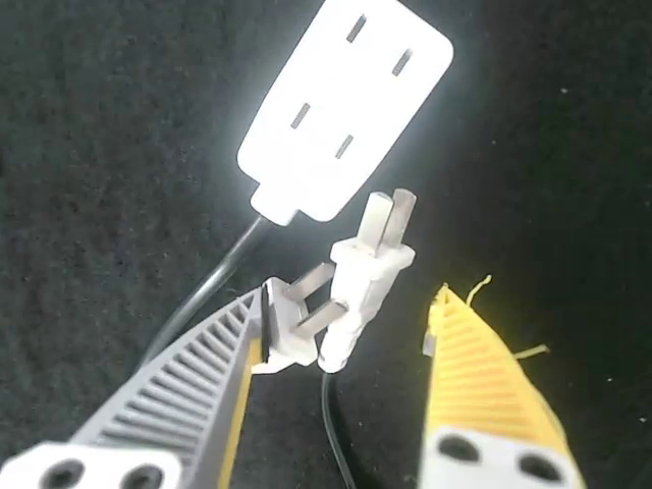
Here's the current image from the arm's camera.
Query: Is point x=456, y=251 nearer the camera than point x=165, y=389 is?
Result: no
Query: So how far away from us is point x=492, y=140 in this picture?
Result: The camera is 4.5 inches from point x=492, y=140.
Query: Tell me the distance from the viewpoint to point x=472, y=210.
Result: Point x=472, y=210 sits about 4.6 inches away.
